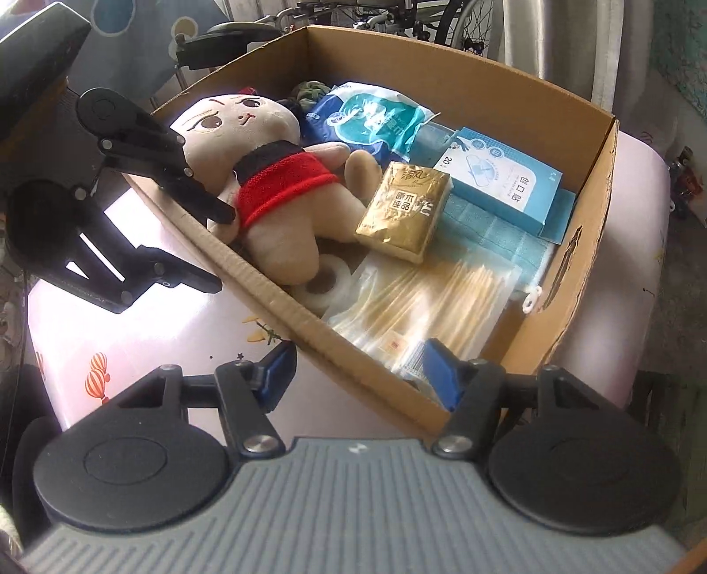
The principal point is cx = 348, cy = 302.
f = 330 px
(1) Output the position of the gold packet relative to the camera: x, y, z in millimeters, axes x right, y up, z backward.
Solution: (28, 35, -240)
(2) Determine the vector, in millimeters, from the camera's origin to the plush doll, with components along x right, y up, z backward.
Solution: (-99, 100, -248)
